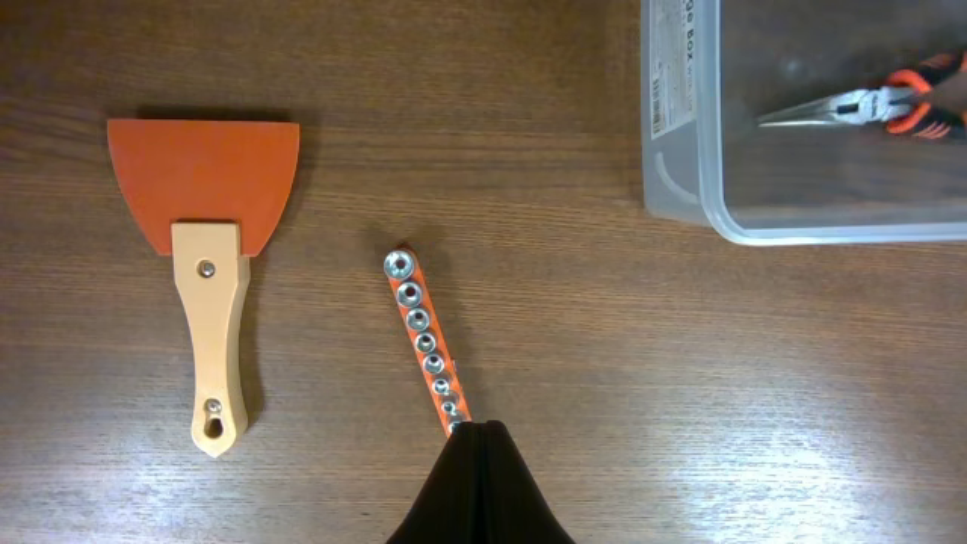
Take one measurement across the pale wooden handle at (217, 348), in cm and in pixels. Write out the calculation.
True span ≈ 12.3 cm
Endpoints: (207, 224), (226, 449)
Apparent span = √((226 − 207)² + (449 − 224)²) = 226 px
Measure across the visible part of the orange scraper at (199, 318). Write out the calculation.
True span ≈ 17.5 cm
Endpoints: (197, 444), (203, 121)
Apparent span = √((203 − 197)² + (444 − 121)²) = 323 px
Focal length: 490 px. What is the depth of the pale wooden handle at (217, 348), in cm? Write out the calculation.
Depth = focal length × true span / apparent span = 490 × 12.3 / 226 = 26.7 cm
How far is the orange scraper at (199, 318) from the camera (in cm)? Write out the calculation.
Depth = focal length × true span / apparent span = 490 × 17.5 / 323 = 26.5 cm
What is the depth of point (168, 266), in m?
0.27
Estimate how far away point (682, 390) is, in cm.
29.3
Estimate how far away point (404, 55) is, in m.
0.27
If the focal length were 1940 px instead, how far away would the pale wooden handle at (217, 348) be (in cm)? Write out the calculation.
Depth = focal length × true span / apparent span = 1940 × 12.3 / 226 = 105.6 cm
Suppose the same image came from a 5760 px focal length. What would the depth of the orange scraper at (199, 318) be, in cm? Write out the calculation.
Depth = focal length × true span / apparent span = 5760 × 17.5 / 323 = 312.1 cm
